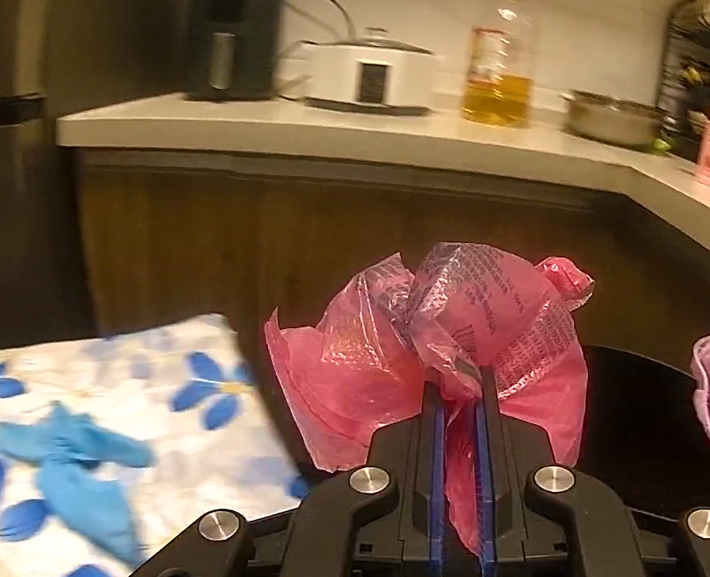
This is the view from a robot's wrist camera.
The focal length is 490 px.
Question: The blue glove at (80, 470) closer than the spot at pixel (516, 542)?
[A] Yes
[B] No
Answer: B

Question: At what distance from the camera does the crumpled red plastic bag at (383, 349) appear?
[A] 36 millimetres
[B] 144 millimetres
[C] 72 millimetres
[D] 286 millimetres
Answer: B

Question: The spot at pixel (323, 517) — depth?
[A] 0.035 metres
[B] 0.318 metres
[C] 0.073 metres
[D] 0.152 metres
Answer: C

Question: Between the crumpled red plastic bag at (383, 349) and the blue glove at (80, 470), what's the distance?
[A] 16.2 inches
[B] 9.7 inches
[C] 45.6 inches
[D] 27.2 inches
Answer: B

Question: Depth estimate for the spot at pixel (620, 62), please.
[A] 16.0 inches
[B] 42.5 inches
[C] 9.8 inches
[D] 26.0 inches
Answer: B

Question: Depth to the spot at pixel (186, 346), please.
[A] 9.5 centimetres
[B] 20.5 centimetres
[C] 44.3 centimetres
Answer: C

